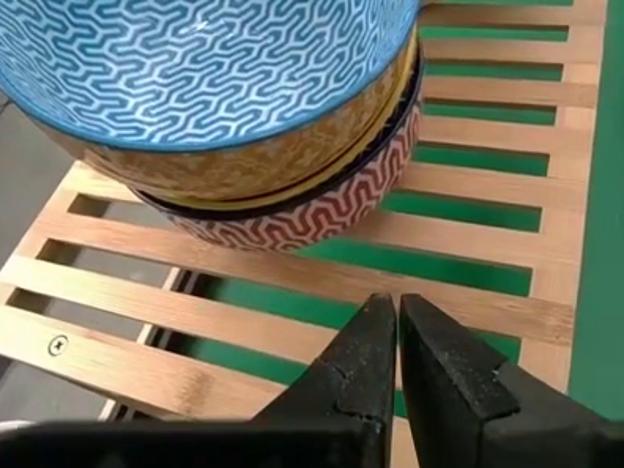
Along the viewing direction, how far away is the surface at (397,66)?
It's roughly 0.136 m from the lens.
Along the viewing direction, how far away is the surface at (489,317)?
It's roughly 0.177 m from the lens.
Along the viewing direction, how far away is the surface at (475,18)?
It's roughly 0.258 m from the lens.
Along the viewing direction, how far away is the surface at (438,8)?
It's roughly 0.269 m from the lens.
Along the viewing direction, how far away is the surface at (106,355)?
It's roughly 0.213 m from the lens.
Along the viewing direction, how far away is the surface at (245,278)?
It's roughly 0.213 m from the lens.
